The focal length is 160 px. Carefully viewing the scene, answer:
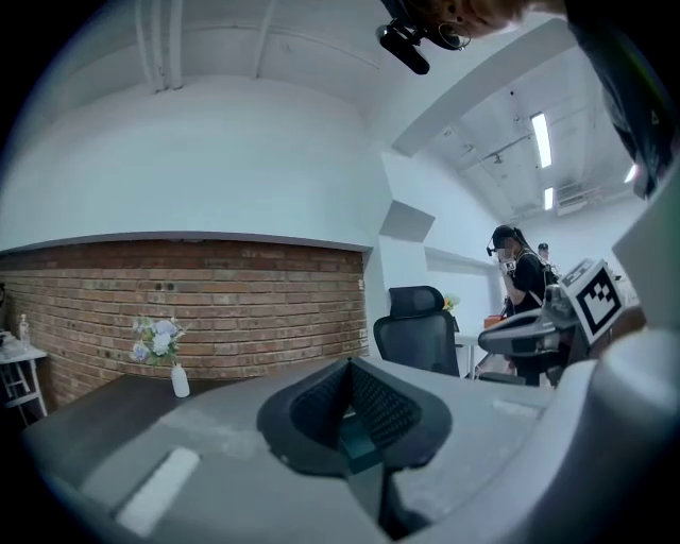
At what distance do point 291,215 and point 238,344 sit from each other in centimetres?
65.8

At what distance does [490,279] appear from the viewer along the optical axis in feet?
7.042

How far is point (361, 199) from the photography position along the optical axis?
93.9 centimetres

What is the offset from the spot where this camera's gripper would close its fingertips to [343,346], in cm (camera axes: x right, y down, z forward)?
(-0.2, 36.0, 74.6)

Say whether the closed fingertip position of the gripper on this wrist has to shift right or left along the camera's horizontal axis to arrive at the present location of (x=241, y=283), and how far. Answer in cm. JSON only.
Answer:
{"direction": "left", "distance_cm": 48.7}

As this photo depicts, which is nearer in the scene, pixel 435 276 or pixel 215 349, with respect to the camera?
pixel 215 349

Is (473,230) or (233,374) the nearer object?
(233,374)

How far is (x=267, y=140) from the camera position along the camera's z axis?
71.7cm

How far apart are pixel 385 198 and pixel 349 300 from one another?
610 mm

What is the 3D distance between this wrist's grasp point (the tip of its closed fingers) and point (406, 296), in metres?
0.717

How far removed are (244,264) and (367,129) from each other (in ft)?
4.871

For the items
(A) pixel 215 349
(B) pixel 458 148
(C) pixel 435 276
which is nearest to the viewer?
(A) pixel 215 349

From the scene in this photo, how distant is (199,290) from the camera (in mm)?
587

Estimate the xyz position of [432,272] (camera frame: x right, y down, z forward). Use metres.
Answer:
(0.817, -0.010, 1.339)

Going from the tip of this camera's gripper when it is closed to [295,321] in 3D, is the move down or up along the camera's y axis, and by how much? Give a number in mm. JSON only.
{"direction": "down", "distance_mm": 187}

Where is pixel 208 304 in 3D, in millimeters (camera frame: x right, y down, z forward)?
(-609, 140, 598)

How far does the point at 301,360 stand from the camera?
740mm

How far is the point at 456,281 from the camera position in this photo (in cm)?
152.8

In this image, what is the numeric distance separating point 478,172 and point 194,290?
3904mm

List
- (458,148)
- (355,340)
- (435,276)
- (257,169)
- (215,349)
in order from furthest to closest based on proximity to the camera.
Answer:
1. (458,148)
2. (435,276)
3. (355,340)
4. (257,169)
5. (215,349)

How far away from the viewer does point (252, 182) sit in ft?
2.132

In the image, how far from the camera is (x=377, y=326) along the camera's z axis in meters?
0.700

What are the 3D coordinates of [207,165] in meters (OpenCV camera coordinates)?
(-0.659, -0.531, 0.553)

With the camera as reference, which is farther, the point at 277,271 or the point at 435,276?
the point at 435,276

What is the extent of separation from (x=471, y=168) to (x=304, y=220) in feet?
10.198

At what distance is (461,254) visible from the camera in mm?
1389

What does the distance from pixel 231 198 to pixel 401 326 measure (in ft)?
3.252
